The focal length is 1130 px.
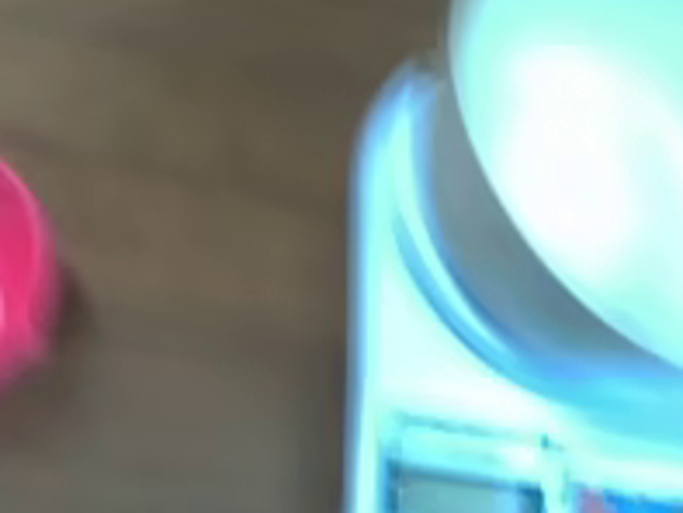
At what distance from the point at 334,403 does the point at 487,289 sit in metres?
0.07

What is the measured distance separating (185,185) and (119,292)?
0.05 meters

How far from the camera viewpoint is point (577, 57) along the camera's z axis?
0.45 m

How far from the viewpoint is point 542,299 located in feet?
1.15

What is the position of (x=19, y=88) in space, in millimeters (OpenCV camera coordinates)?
(-117, -61, 397)

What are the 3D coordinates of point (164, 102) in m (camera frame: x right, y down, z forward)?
(-0.067, -0.058, 0.421)

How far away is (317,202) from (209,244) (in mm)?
49

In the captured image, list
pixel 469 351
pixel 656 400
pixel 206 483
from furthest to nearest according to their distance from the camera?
pixel 656 400, pixel 469 351, pixel 206 483

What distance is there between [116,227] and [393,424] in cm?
11.8

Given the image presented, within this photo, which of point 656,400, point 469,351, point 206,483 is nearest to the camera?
point 206,483

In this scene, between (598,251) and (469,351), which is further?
(598,251)

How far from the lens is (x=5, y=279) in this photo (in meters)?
0.36

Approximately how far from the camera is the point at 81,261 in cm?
38.4

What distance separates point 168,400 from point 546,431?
0.14 m

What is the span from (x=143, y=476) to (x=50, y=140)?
12.4 centimetres

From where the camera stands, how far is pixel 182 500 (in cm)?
37.0

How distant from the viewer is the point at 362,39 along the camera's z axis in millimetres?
471

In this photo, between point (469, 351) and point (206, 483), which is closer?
point (206, 483)

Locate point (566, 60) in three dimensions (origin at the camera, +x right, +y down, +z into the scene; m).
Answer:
(0.086, -0.076, 0.448)

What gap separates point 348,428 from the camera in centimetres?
40.4

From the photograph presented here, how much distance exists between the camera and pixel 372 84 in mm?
465

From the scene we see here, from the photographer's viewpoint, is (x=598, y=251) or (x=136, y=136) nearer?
(x=136, y=136)

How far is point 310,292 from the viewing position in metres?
0.42
